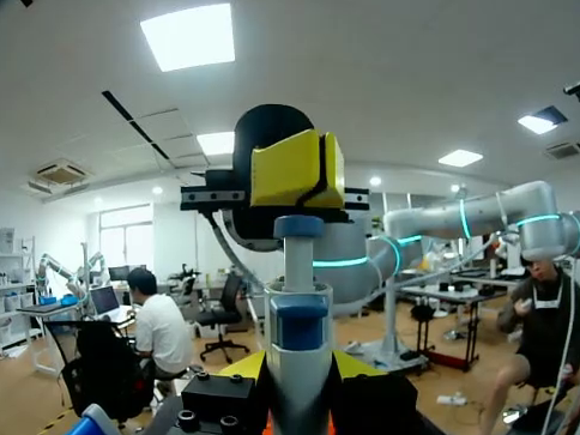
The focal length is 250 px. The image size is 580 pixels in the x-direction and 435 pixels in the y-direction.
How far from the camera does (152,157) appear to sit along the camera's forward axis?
3.19 metres

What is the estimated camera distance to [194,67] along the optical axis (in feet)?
5.53

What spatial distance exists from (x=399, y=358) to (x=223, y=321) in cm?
192.4

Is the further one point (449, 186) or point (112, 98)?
point (449, 186)

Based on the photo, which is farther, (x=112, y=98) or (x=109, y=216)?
(x=109, y=216)

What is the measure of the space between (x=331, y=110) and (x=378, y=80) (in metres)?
0.69

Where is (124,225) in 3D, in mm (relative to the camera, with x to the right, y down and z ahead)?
(-3850, 48, 5022)

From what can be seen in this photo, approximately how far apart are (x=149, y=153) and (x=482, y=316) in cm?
556.8

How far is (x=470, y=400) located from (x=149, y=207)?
20.681 ft

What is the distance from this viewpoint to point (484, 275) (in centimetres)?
273.6

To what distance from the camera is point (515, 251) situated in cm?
276.9

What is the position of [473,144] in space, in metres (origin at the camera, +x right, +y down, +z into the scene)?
(2.719, -1.228, 3.001)

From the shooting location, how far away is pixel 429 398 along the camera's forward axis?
1.36m

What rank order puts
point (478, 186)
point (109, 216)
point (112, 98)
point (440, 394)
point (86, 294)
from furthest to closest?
1. point (109, 216)
2. point (478, 186)
3. point (86, 294)
4. point (112, 98)
5. point (440, 394)

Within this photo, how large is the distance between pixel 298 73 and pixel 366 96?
0.75 m

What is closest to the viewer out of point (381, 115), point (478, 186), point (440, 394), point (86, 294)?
point (440, 394)

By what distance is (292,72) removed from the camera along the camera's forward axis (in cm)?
192.8

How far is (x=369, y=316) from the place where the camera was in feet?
13.19

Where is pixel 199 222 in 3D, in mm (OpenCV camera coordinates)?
(-1897, 62, 5131)

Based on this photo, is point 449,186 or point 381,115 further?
point 449,186

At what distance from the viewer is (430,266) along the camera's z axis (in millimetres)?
3948

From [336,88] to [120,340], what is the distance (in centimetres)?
250.2

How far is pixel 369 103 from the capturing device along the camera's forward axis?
240.0 cm
